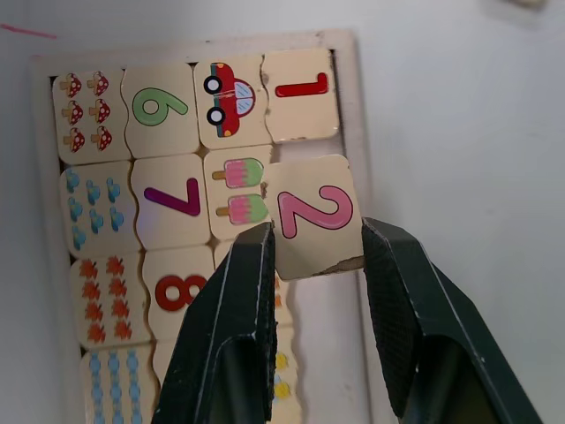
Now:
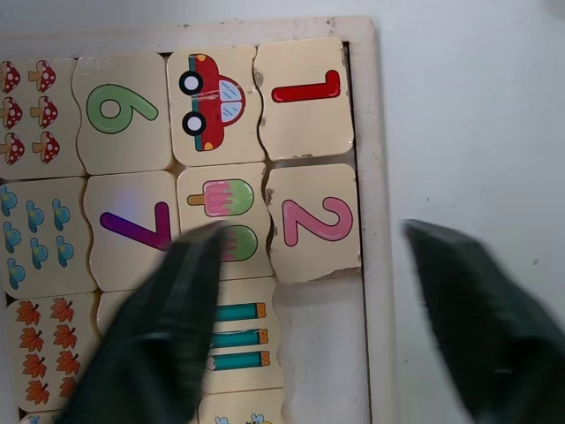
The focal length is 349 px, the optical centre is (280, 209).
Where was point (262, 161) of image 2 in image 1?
[269, 143]
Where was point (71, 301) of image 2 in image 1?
[122, 259]
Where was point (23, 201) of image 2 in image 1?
[84, 181]
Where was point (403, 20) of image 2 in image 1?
[377, 32]
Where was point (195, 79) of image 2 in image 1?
[216, 81]
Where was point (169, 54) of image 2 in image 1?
[195, 63]
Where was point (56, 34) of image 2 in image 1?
[107, 51]
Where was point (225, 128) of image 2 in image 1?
[240, 119]
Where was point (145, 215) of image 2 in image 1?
[179, 189]
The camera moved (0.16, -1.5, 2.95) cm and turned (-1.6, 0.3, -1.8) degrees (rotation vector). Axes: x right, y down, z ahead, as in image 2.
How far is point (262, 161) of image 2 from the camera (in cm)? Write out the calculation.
In image 1: (269, 143)
Lens distortion: small
With the camera's turn undone = (269, 143) rotated by (1.6, -0.3, 1.8) degrees = (269, 132)
Parallax in y = 132 - 161 = -29 px
Pixels from centre = 132 - 209 = -77 px
Depth = (focal length * move down - pixels from centre * move ahead) / parallax = (349 * (-1.5) - (-77) * 2.95) / (-29) = (-523.5 - (-227.15)) / (-29) = -296.35 / (-29) = 10.2 cm
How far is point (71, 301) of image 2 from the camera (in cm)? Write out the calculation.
In image 1: (122, 259)
Lens distortion: small
With the camera's turn undone = (122, 259) rotated by (1.6, -0.3, 1.8) degrees = (119, 244)
Parallax in y = 244 - 301 = -57 px
Pixels from centre = 244 - 209 = 35 px
Depth = (focal length * move down - pixels from centre * move ahead) / parallax = (349 * (-1.5) - 35 * 2.95) / (-57) = (-523.5 - 103.25) / (-57) = -626.75 / (-57) = 11.0 cm
